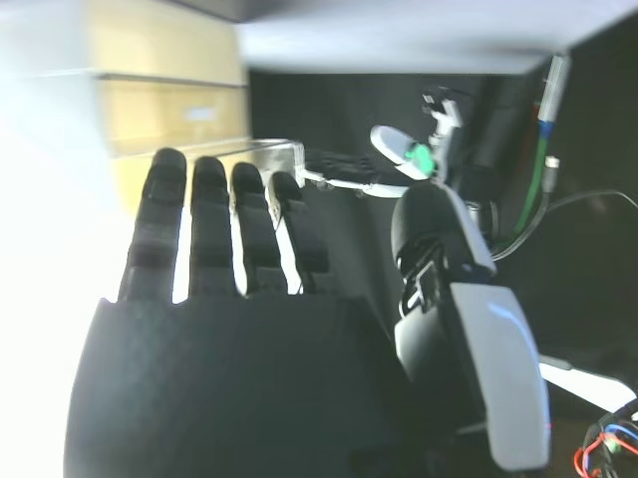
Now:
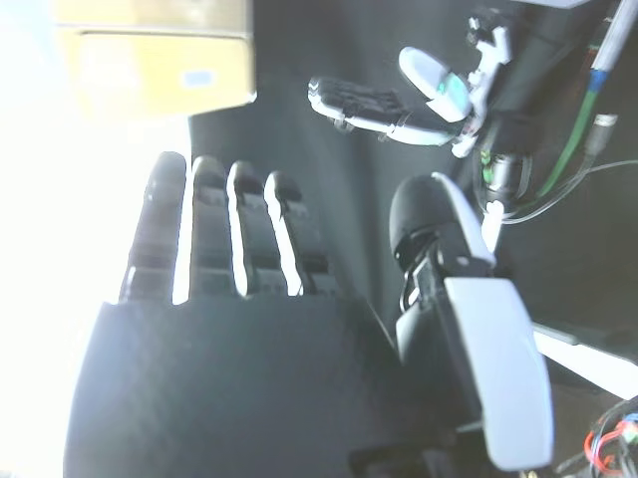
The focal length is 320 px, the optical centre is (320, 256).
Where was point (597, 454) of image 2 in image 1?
[586, 469]
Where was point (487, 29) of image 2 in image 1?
[438, 102]
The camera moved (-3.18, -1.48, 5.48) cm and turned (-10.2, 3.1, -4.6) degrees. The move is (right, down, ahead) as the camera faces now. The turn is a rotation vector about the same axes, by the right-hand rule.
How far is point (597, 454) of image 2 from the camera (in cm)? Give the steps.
In image 1: (586, 469)
Lens distortion: too large to triangulate
Depth by eye ≈ 26.4 cm
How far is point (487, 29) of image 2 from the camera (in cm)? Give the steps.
In image 1: (438, 102)
Lens distortion: too large to triangulate
Depth by eye ≈ 36.7 cm
